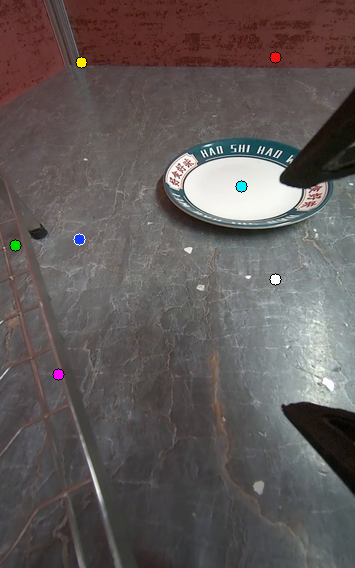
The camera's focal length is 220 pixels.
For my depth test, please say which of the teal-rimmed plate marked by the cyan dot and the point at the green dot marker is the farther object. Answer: The teal-rimmed plate marked by the cyan dot
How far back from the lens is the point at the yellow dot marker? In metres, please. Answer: 0.679 metres
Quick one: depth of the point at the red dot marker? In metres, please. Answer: 0.585 metres
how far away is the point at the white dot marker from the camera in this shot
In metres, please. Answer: 0.206 metres
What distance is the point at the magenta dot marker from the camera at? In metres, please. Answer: 0.162 metres
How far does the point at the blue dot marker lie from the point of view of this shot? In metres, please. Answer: 0.245 metres
